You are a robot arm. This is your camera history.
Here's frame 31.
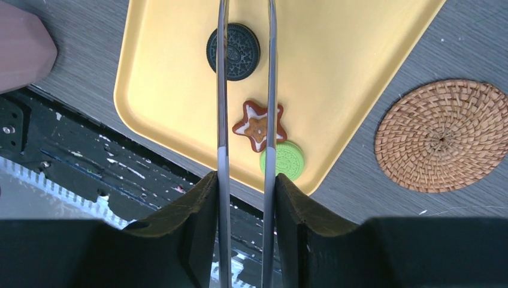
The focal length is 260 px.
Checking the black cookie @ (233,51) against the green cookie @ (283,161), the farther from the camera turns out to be the green cookie.
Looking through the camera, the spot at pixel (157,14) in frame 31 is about 223 mm away.
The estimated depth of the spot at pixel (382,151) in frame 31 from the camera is 239 mm.
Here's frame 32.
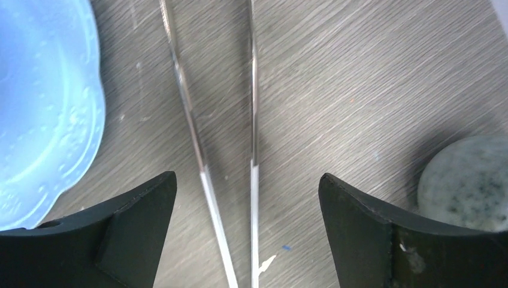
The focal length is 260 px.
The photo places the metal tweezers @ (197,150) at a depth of 212 mm.
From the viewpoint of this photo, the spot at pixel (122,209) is 90 mm away.
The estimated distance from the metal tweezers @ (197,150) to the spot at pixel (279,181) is 74 mm.
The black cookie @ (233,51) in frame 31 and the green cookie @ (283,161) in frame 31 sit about 110 mm from each other.
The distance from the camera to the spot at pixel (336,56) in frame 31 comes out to 213 mm.
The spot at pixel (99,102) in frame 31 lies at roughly 275 mm from the camera.
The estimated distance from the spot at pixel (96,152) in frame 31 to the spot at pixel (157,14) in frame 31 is 177 mm.
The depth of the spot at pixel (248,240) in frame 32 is 231 mm.
